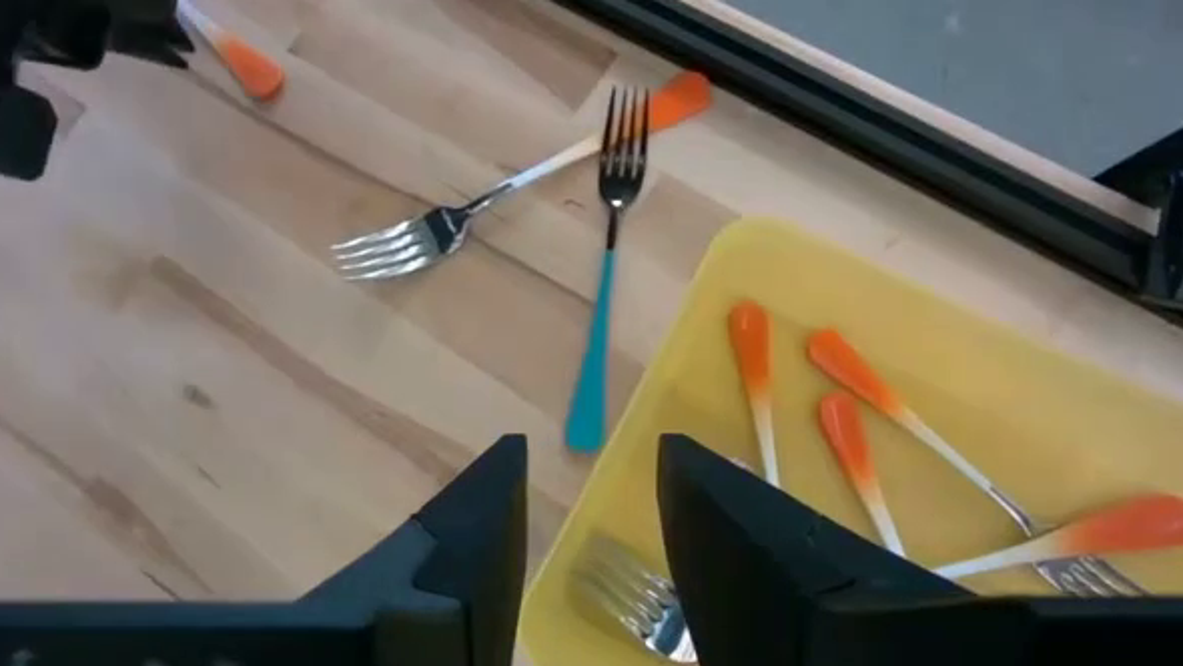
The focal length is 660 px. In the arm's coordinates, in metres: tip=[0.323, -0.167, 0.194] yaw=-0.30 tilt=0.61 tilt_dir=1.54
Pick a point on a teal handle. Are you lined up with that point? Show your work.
Teal handle: pixel (586, 418)
Where the gripper would land if lowered straight down: (648, 494)
Gap right in the picture ~ -0.028 m
Gap up in the picture ~ 0.035 m
Picture right, in the arm's axes = (cos(yaw), sin(yaw)) = (cos(-0.30), sin(-0.30)) = (0.955, -0.296)
Picture up, in the arm's axes = (-sin(yaw), cos(yaw)) = (0.296, 0.955)
Move = gap right * picture right + gap up * picture up = -0.028 * (0.955, -0.296) + 0.035 * (0.296, 0.955) = (-0.016, 0.042) m
Goal = tip + move = (0.323, -0.167) + (-0.016, 0.042) = (0.307, -0.125) m
Length of the move = sqrt((-0.016)**2 + 0.042**2) = 0.045 m
Lined up (within 0.02 m)? 0.045 >= 0.02, so no
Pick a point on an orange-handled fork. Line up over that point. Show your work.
Orange-handled fork: pixel (1081, 574)
Where the gripper would land if lowered straight down: (648, 494)
Gap right in the picture ~ 0.175 m
Gap up in the picture ~ -0.033 m
Picture right, in the arm's axes = (cos(yaw), sin(yaw)) = (cos(-0.30), sin(-0.30)) = (0.955, -0.296)
Picture up, in the arm's axes = (-sin(yaw), cos(yaw)) = (0.296, 0.955)
Move = gap right * picture right + gap up * picture up = 0.175 * (0.955, -0.296) + (-0.033) * (0.296, 0.955) = (0.157, -0.083) m
Goal = tip + move = (0.323, -0.167) + (0.157, -0.083) = (0.480, -0.250) m
Length of the move = sqrt(0.157**2 + (-0.083)**2) = 0.178 m
Lined up before moving (within 0.02 m)? 0.178 >= 0.02, so no
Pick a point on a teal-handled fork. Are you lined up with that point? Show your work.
Teal-handled fork: pixel (622, 153)
Where the gripper would land if lowered straight down: (648, 494)
Gap right in the picture ~ -0.007 m
Gap up in the picture ~ 0.166 m
Picture right, in the arm's axes = (cos(yaw), sin(yaw)) = (cos(-0.30), sin(-0.30)) = (0.955, -0.296)
Picture up, in the arm's axes = (-sin(yaw), cos(yaw)) = (0.296, 0.955)
Move = gap right * picture right + gap up * picture up = -0.007 * (0.955, -0.296) + 0.166 * (0.296, 0.955) = (0.042, 0.161) m
Goal = tip + move = (0.323, -0.167) + (0.042, 0.161) = (0.365, -0.006) m
Length of the move = sqrt(0.042**2 + 0.161**2) = 0.166 m
Lined up (within 0.02 m)? 0.166 >= 0.02, so no
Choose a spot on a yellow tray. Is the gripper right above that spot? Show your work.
Yellow tray: pixel (1067, 434)
Where the gripper would land if lowered straight down: (648, 494)
Gap right in the picture ~ 0.179 m
Gap up in the picture ~ 0.025 m
Picture right, in the arm's axes = (cos(yaw), sin(yaw)) = (cos(-0.30), sin(-0.30)) = (0.955, -0.296)
Picture up, in the arm's axes = (-sin(yaw), cos(yaw)) = (0.296, 0.955)
Move = gap right * picture right + gap up * picture up = 0.179 * (0.955, -0.296) + 0.025 * (0.296, 0.955) = (0.178, -0.029) m
Goal = tip + move = (0.323, -0.167) + (0.178, -0.029) = (0.501, -0.196) m
Length of the move = sqrt(0.178**2 + (-0.029)**2) = 0.180 m
Lined up (within 0.02 m)? 0.180 >= 0.02, so no
